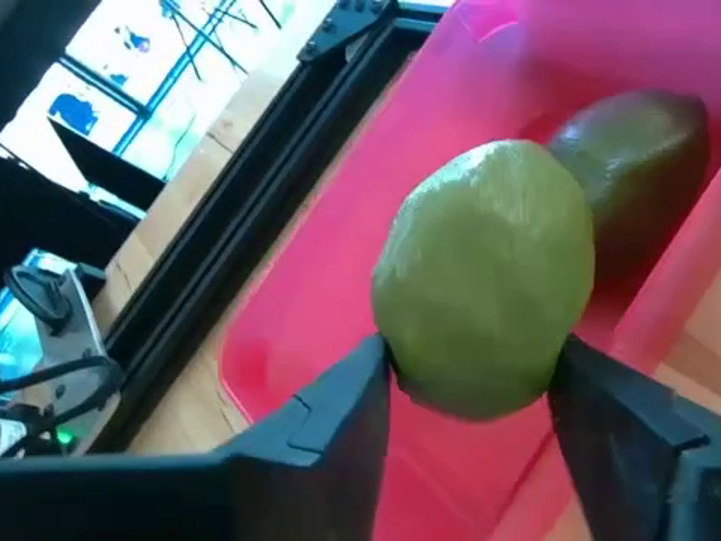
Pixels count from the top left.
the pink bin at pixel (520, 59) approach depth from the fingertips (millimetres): 135
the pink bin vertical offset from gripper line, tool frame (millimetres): up by 68
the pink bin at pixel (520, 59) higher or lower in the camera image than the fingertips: higher
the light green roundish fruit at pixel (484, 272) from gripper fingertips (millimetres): 27
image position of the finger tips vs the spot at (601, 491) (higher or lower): higher
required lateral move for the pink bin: right
